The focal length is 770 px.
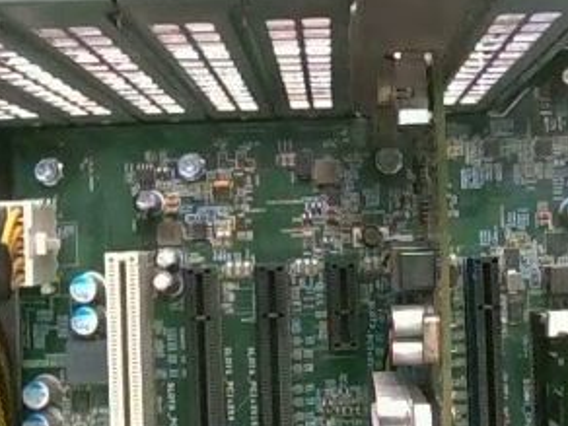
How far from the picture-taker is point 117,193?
231 millimetres

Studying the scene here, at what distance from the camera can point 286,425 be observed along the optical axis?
22.1 centimetres

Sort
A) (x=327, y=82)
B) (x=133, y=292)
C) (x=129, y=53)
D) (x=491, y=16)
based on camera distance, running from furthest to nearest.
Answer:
(x=133, y=292)
(x=327, y=82)
(x=129, y=53)
(x=491, y=16)

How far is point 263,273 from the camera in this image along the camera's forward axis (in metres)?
0.218

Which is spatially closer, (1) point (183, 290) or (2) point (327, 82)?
(2) point (327, 82)

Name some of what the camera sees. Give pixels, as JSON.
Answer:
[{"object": "gpu", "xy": [415, 345]}]

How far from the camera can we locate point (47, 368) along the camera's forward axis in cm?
22.9

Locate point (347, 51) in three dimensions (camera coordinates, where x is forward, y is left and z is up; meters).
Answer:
(0.157, -0.013, 0.033)

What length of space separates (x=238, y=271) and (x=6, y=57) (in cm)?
9.4

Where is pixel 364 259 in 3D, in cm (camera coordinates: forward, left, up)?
(22.5, -2.4, -1.4)

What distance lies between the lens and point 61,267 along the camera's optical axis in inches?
9.06

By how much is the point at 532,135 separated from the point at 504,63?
61 millimetres

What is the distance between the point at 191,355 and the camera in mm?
225

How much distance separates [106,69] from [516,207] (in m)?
0.123

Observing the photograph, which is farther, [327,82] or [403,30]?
[327,82]

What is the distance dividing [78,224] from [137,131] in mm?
32

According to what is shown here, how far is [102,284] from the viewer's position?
8.89 inches

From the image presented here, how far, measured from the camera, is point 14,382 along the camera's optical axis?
0.224 m
